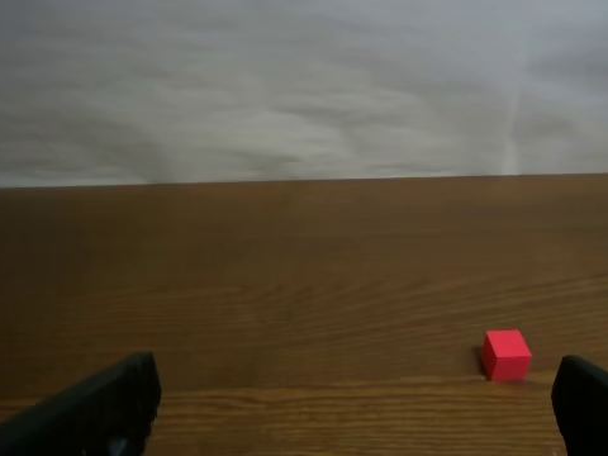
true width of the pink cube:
1.5 inches
